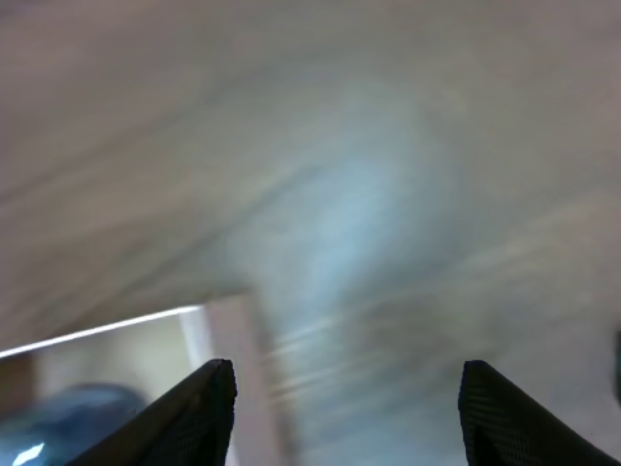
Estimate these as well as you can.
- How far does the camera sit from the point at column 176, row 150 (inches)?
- 14.1 in from the camera.
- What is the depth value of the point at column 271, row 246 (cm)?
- 34.1 cm, roughly.
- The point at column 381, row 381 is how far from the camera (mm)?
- 322 mm or so.
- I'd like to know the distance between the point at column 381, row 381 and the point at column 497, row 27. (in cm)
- It comes to 29.8 cm.
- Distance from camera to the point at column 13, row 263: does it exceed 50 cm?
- no
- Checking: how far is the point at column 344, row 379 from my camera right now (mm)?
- 326 mm or so.
